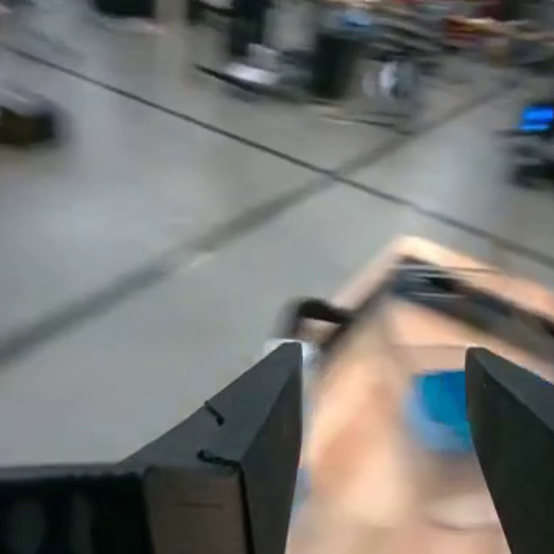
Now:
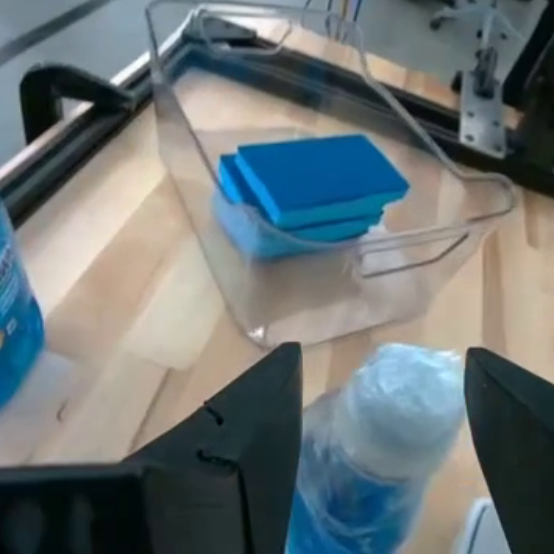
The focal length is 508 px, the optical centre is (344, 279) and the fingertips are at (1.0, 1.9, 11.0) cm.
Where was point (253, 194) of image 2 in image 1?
[439, 412]
